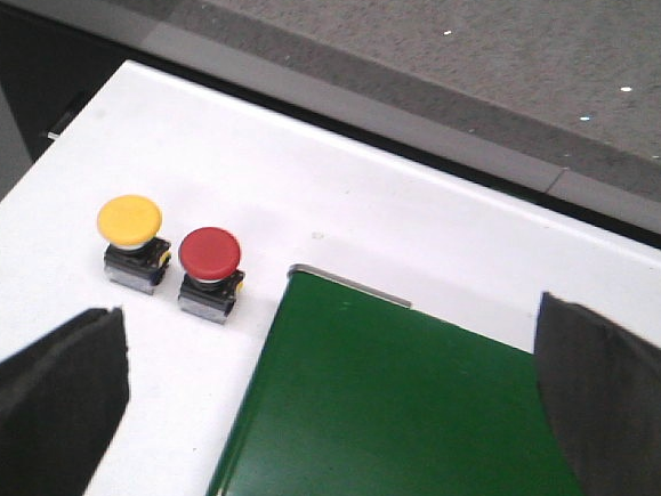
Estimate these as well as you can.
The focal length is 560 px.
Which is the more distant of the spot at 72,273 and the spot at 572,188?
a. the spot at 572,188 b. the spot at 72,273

a. the spot at 572,188

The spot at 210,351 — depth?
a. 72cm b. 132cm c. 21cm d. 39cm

d. 39cm

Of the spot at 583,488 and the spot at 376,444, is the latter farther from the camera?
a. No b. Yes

b. Yes

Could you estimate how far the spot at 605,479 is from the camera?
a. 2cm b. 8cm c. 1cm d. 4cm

b. 8cm

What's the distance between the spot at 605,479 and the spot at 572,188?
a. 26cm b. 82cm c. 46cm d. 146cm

c. 46cm

